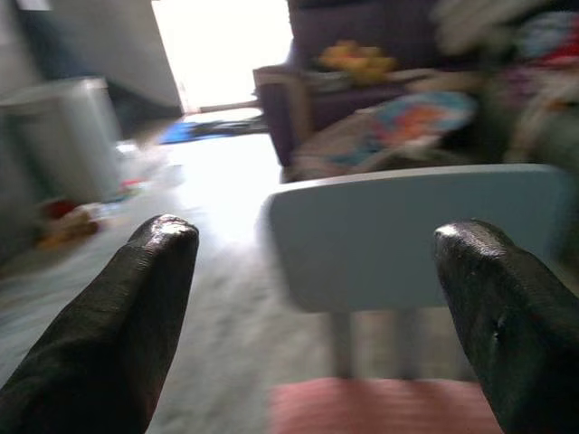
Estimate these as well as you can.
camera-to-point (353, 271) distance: 45.7 cm.
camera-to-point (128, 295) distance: 6.7 cm.
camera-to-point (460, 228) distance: 10.0 cm.
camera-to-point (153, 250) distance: 8.0 cm.
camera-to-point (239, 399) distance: 84.5 cm.
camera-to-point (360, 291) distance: 46.7 cm.
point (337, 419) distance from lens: 45.3 cm.
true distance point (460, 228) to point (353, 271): 36.4 cm.
